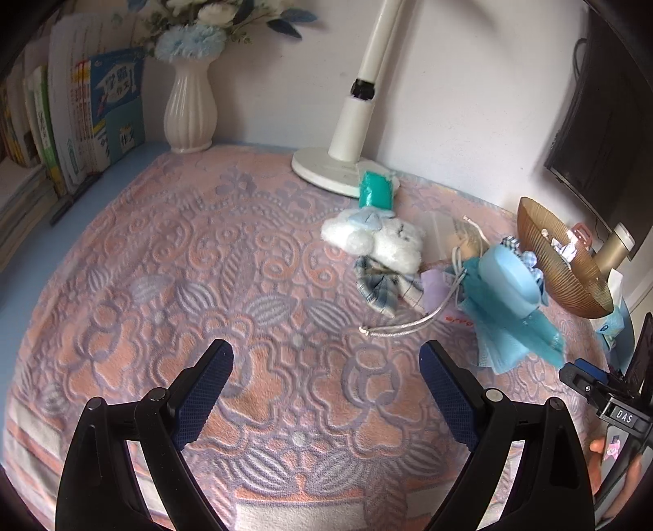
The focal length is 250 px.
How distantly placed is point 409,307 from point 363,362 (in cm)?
6.8

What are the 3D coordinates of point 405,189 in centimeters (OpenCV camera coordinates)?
(12.7, -13.0, 36.4)

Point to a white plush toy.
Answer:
(376, 239)

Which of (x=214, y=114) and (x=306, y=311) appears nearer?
(x=306, y=311)

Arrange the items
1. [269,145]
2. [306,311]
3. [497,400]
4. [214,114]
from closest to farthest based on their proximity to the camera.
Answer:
[497,400] < [306,311] < [214,114] < [269,145]

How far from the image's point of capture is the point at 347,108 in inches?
11.84

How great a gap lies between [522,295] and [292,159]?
1.021 ft

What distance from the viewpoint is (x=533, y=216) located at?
0.359 meters

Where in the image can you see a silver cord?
(408, 325)

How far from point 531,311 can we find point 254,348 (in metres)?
0.212

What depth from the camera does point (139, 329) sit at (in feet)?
0.445

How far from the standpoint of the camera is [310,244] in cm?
23.0

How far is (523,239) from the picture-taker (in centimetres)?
29.4

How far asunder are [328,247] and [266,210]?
0.078m

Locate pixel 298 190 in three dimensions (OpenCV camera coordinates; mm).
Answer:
(-30, -98, 287)

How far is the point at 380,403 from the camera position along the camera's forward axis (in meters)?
0.146

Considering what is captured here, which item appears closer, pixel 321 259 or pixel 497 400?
pixel 497 400

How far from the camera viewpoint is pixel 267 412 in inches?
5.04

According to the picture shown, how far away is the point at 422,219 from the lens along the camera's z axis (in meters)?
0.280
